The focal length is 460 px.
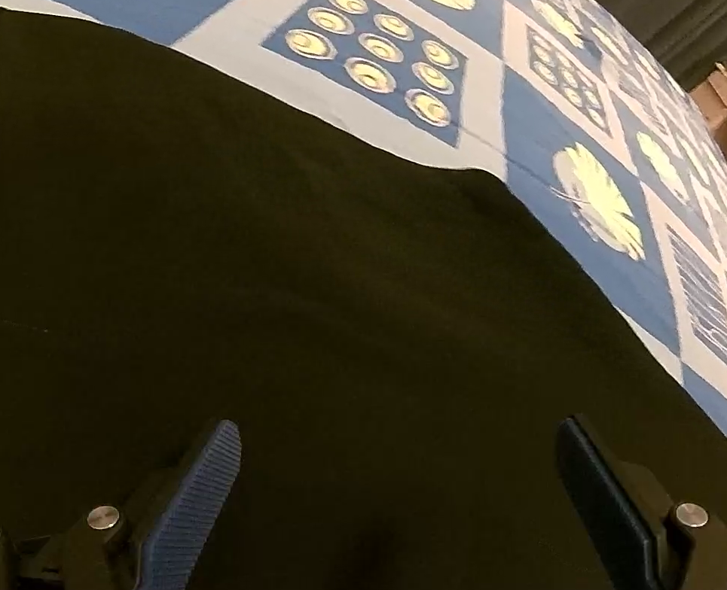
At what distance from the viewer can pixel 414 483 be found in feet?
0.50

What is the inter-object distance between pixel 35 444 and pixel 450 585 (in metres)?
0.14

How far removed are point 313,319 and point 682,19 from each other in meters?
3.38

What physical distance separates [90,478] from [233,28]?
267 mm

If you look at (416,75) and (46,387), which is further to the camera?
(416,75)

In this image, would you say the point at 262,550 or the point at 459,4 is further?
the point at 459,4

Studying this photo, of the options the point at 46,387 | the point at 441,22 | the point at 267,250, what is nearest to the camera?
the point at 46,387

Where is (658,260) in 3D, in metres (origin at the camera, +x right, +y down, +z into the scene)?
(0.301, -0.036, 0.402)

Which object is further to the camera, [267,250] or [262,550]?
[267,250]

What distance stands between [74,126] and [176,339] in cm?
9.5

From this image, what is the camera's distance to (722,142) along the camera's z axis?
1999 millimetres

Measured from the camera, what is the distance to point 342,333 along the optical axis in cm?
16.5

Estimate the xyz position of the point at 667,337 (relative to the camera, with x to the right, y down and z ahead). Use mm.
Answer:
(266, 37, 341)

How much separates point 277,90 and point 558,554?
276 millimetres

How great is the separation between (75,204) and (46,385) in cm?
6.3

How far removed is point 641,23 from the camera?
2.22 metres

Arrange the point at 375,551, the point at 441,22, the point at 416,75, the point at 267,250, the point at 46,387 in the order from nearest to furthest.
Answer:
the point at 46,387 → the point at 375,551 → the point at 267,250 → the point at 416,75 → the point at 441,22

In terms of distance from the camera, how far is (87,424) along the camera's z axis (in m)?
0.11

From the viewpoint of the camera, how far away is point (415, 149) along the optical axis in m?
0.27

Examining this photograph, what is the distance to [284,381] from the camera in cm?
14.8

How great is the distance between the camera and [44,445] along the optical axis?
10.1 cm

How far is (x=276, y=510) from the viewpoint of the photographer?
5.11 inches

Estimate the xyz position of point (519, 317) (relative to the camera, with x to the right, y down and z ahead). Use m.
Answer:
(0.077, 0.011, 0.218)
